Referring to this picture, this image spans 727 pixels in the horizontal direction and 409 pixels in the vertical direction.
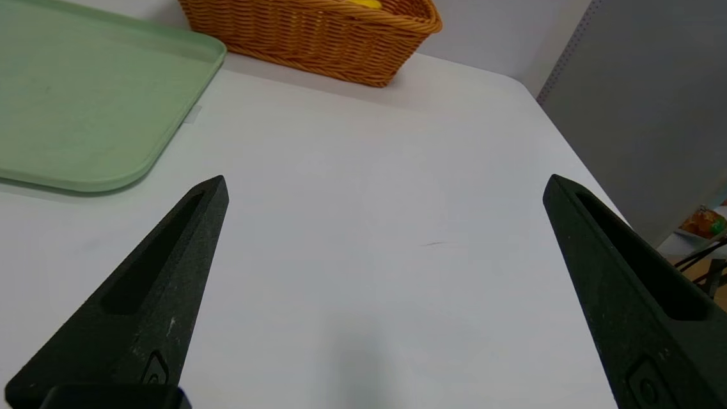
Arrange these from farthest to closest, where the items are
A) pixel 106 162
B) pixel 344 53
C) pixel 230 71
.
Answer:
pixel 344 53
pixel 230 71
pixel 106 162

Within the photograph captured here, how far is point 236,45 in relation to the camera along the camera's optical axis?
443mm

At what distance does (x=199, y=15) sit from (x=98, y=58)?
112mm

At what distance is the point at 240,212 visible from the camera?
10.32 inches

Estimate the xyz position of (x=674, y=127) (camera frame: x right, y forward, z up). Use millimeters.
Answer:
(533, 727, 132)

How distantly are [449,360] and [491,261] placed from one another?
0.306 feet

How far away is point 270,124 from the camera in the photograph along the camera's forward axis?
35.1 centimetres

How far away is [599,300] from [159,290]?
91 millimetres

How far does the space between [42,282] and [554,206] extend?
224mm

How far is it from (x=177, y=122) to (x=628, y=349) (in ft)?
1.02

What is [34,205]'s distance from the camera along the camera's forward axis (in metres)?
0.22

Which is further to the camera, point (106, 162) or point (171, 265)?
point (106, 162)

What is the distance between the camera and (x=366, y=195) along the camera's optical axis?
0.31 meters

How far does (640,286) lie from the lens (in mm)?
79

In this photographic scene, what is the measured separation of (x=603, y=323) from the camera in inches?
3.53

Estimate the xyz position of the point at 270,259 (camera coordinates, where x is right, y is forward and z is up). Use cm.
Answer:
(-5.5, 24.0, -3.2)

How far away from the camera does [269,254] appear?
0.24m

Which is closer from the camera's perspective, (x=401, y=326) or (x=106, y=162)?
(x=401, y=326)

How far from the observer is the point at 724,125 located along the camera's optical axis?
0.71m

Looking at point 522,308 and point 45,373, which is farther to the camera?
point 522,308

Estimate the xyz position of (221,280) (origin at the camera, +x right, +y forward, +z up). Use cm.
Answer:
(-7.7, 22.0, -4.1)

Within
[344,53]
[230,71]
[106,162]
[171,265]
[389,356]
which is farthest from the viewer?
[344,53]

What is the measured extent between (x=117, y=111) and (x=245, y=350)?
0.22m
